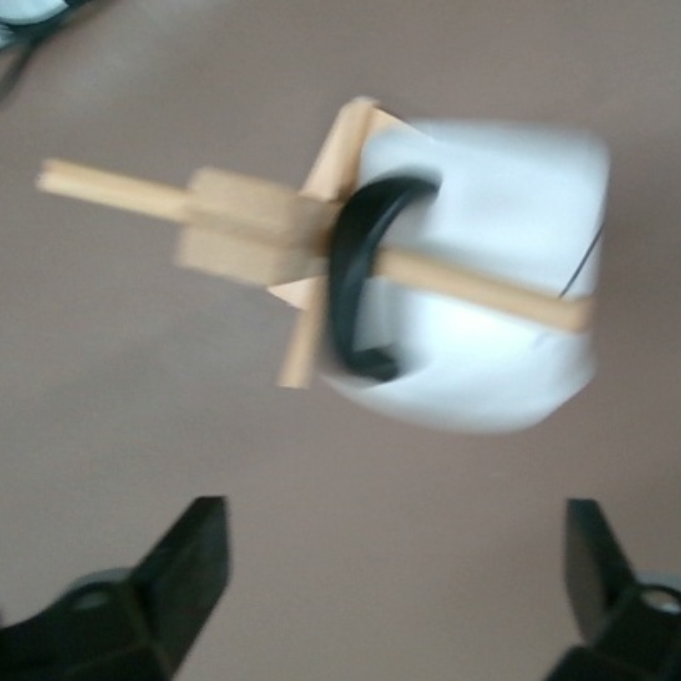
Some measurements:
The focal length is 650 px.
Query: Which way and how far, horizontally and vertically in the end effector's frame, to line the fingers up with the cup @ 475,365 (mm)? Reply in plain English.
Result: The in-plane displacement from the gripper axis to the cup @ 475,365 amounts to 22 mm to the right and 36 mm up.
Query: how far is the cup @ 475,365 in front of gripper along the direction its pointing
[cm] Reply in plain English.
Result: The axial distance from the jaws to the cup @ 475,365 is 4.9 cm.
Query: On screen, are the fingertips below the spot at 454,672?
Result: No.
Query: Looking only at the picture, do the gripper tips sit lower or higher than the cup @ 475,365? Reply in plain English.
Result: The gripper tips are lower in the picture.
